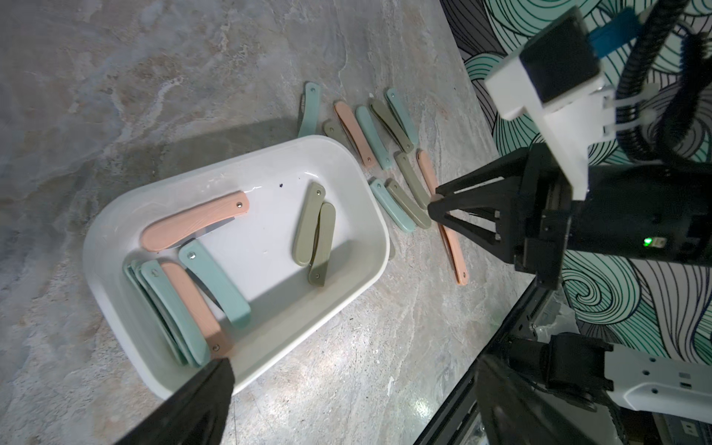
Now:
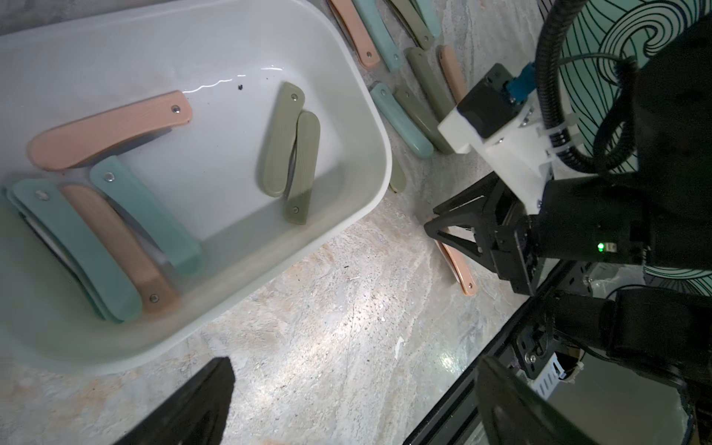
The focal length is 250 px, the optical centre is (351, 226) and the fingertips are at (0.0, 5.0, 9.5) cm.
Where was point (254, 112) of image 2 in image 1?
[290, 203]
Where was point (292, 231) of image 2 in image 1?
[313, 292]
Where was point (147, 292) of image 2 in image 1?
[212, 343]
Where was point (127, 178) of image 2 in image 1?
[203, 255]
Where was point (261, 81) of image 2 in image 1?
[295, 180]
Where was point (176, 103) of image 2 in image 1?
[240, 200]
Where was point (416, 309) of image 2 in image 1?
[403, 353]
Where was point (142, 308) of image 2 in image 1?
[210, 356]
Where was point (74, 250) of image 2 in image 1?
[172, 312]
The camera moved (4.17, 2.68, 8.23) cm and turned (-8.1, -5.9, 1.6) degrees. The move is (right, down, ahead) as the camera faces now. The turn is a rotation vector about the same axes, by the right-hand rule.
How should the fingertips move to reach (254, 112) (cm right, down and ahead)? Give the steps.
In image 1: (290, 203)
Lens distortion: small
Corrected for the turn = (290, 203) rotated by (8.1, 5.9, -1.6) degrees = (315, 169)
Shift in x = 315 - 254 = 61 px
Pixels from centre = 315 - 351 = -36 px
Depth = (focal length * move right - pixels from centre * move ahead) / shift = (250 * 4.17 - (-36) * 8.23) / 61 = (1042.5 - (-296.28)) / 61 = 1338.78 / 61 = 21.9 cm
Right of the camera ≈ -8.6 cm
Down from the camera ≈ -9.5 cm
From the fingertips = (right, down, depth) - fingertips = (-8.6, -9.5, 21.9) - (0.0, 5.0, 9.5) = (-8.6, -14.5, 12.4) cm
Would the fingertips close on that exact spot? no
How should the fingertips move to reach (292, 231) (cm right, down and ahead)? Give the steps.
In image 1: (313, 292)
Lens distortion: small
Corrected for the turn = (313, 292) rotated by (8.1, 5.9, -1.6) degrees = (341, 255)
Shift in x = 341 - 292 = 49 px
Pixels from centre = 341 - 351 = -10 px
Depth = (focal length * move right - pixels from centre * move ahead) / shift = (250 * 4.17 - (-10) * 8.23) / 49 = (1042.5 - (-82.3)) / 49 = 1124.8 / 49 = 23.0 cm
Right of the camera = (x - centre x) * depth / focal length = (292 - 351) * 23.0 / 250 = -5.4 cm
Down from the camera = (y - centre y) * depth / focal length = (231 - 226) * 23.0 / 250 = 0.5 cm
From the fingertips = (right, down, depth) - fingertips = (-5.4, 0.5, 23.0) - (0.0, 5.0, 9.5) = (-5.4, -4.5, 13.5) cm
Would the fingertips close on that exact spot? no
